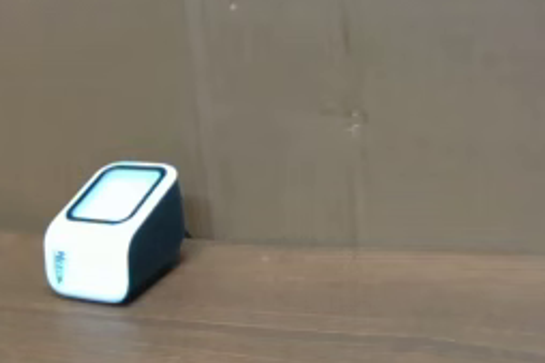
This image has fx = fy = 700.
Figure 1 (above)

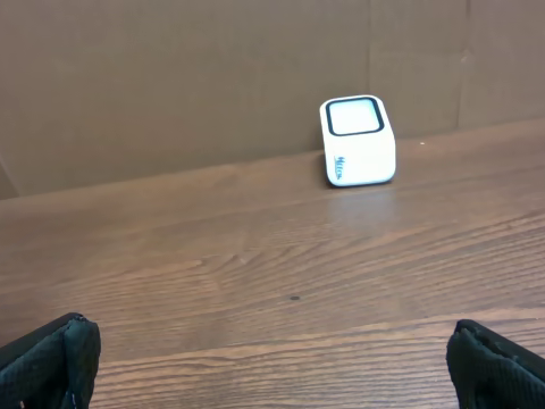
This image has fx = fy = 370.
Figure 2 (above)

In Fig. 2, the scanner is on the right.
